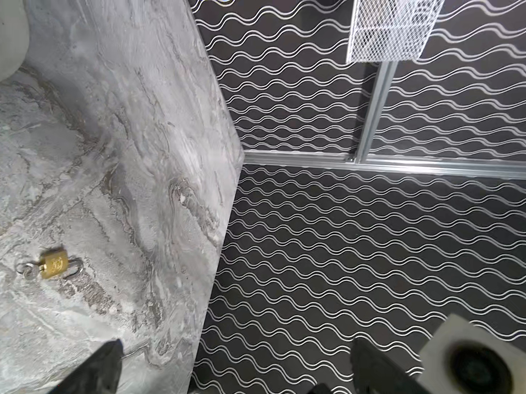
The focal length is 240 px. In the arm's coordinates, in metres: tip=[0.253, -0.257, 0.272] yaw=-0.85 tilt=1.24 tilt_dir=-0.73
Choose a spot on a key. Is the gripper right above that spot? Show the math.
Key: at (26, 270)
Going straight down, the gripper lands: left of the picture
Error right in the picture ≈ 0.067 m
Error up in the picture ≈ -0.071 m
Picture right, in the arm's axes = (cos(yaw), sin(yaw)) = (cos(-0.85), sin(-0.85)) = (0.660, -0.751)
Picture up, in the arm's axes = (-sin(yaw), cos(yaw)) = (0.751, 0.660)
Move = error right × picture right + error up × picture up = 0.067 × (0.660, -0.751) + (-0.071) × (0.751, 0.660) = (-0.009, -0.097) m
Target = tip + move = (0.253, -0.257) + (-0.009, -0.097) = (0.244, -0.354) m
Distance to move = √((-0.009)² + (-0.097)²) = 0.097 m
Lined up (within 0.02 m)? 0.097 ≥ 0.02, so no
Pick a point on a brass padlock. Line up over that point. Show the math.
Brass padlock: at (55, 263)
Going straight down, the gripper lands: left of the picture
Error right in the picture ≈ 0.089 m
Error up in the picture ≈ -0.074 m
Picture right, in the arm's axes = (cos(yaw), sin(yaw)) = (cos(-0.85), sin(-0.85)) = (0.660, -0.751)
Picture up, in the arm's axes = (-sin(yaw), cos(yaw)) = (0.751, 0.660)
Move = error right × picture right + error up × picture up = 0.089 × (0.660, -0.751) + (-0.074) × (0.751, 0.660) = (0.003, -0.116) m
Target = tip + move = (0.253, -0.257) + (0.003, -0.116) = (0.256, -0.373) m
Distance to move = √(0.003² + (-0.116)²) = 0.116 m
Lined up before moving (within 0.02 m)? 0.116 ≥ 0.02, so no
